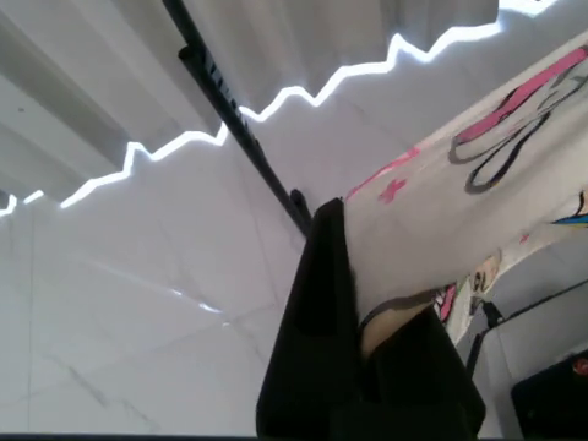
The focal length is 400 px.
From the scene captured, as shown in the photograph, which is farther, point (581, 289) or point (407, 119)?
point (407, 119)

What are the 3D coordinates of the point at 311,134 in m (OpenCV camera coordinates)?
(0.057, -0.274, 1.265)

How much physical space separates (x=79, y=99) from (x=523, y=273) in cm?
127.2

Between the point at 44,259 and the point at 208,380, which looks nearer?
the point at 208,380

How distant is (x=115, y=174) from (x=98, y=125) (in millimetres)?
181

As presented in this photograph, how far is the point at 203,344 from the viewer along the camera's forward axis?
1099 millimetres

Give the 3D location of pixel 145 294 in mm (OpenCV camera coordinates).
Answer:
(-440, 220, 1193)

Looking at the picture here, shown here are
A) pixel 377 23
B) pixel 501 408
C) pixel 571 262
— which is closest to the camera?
pixel 501 408

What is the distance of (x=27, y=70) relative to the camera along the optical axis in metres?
0.998

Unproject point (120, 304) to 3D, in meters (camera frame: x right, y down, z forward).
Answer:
(-0.514, 0.250, 1.199)

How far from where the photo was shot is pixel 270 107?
4.328ft

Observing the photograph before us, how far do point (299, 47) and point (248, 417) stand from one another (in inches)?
40.72

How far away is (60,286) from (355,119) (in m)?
1.059

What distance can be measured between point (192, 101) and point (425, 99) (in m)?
0.713

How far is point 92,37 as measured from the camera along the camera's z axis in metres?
0.973

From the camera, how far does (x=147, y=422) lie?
106.0 centimetres

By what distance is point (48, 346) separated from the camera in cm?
120.2

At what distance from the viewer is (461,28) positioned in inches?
50.18

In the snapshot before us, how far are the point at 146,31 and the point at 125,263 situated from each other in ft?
2.192

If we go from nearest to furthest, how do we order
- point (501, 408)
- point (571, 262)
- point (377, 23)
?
1. point (501, 408)
2. point (571, 262)
3. point (377, 23)

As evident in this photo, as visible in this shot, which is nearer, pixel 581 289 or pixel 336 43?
pixel 581 289

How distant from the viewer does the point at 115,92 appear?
1.122 metres

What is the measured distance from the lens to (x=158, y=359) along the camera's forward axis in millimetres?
1113
